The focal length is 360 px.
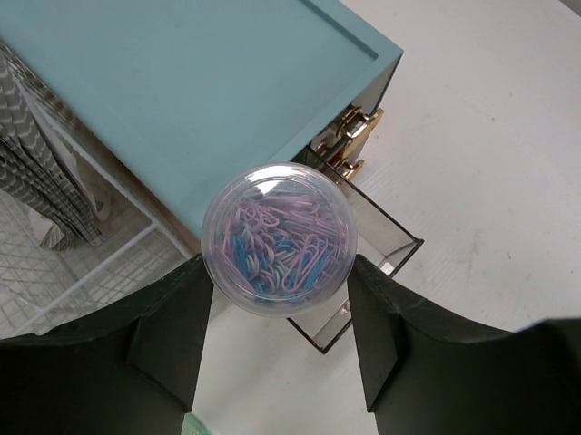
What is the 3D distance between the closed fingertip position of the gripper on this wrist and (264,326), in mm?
179

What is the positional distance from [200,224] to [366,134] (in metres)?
0.128

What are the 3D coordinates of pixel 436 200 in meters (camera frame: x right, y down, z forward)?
(0.138, -0.021, 0.343)

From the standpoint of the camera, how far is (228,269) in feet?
0.421

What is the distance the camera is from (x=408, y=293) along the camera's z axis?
98 millimetres

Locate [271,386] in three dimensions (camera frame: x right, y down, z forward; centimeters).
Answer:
(-1.8, 13.9, 29.9)

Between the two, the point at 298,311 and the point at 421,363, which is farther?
the point at 298,311

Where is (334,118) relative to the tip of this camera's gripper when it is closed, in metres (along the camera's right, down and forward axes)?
(0.029, -0.076, 0.053)

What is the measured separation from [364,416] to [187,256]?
19.7 centimetres

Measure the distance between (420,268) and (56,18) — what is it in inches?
12.91

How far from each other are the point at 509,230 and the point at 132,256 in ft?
1.165

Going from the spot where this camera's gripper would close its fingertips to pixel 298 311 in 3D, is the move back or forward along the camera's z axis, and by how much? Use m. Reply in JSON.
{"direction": "back", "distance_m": 0.019}

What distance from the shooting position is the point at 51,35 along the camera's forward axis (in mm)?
207

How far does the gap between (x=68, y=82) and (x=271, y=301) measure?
0.578ft

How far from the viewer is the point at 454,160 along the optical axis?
35.3cm

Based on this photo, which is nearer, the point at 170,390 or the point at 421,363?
the point at 421,363

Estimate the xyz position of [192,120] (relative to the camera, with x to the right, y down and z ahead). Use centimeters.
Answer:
(-5.6, -5.7, 19.8)

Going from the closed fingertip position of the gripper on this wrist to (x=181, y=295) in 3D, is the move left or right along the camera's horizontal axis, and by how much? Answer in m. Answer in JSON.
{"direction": "left", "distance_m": 0.027}

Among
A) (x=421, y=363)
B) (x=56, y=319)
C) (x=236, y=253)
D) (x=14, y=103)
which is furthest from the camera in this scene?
(x=56, y=319)

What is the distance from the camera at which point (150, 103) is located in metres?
0.200

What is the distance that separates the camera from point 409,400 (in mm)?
70

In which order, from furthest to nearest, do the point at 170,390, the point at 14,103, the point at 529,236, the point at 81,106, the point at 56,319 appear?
the point at 529,236
the point at 56,319
the point at 81,106
the point at 14,103
the point at 170,390

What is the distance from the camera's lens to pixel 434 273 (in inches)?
12.81

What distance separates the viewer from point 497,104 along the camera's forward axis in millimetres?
370

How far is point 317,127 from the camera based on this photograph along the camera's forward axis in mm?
197

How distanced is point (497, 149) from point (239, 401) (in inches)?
13.48

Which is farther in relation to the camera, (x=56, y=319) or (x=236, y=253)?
(x=56, y=319)
